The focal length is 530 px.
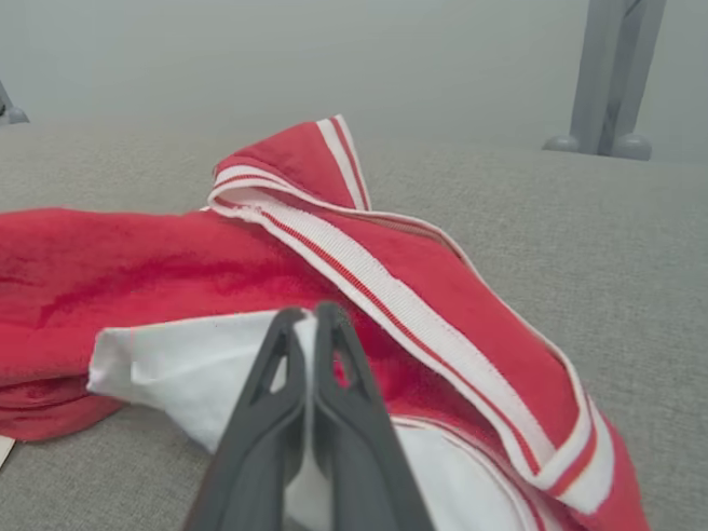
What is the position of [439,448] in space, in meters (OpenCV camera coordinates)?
(0.023, 0.050, 0.146)

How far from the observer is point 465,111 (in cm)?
66.9

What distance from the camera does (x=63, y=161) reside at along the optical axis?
43.4 centimetres

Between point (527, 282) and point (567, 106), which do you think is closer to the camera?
point (527, 282)

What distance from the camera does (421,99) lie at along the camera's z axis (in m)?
0.68

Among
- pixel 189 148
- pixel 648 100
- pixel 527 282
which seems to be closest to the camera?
pixel 527 282

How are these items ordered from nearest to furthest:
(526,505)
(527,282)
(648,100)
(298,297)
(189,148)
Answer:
1. (526,505)
2. (298,297)
3. (527,282)
4. (189,148)
5. (648,100)

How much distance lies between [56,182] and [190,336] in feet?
1.04

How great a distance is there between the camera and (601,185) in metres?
0.33

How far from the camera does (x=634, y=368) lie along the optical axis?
0.21 metres

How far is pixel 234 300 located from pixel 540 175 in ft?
0.75

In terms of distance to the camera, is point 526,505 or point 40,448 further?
point 40,448

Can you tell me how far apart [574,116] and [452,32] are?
0.552 ft

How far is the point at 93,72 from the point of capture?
847 millimetres

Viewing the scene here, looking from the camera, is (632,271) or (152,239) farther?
(632,271)

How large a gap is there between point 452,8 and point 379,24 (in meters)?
0.09

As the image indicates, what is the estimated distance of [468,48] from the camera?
62.3cm

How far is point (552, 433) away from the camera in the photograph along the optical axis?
0.487 ft

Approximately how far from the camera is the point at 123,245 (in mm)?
196

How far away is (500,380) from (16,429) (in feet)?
0.61

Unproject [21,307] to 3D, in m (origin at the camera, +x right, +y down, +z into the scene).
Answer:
(-0.132, 0.016, 0.198)

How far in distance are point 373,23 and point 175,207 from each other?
0.42 meters

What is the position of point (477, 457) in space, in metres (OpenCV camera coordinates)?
(0.033, 0.052, 0.148)
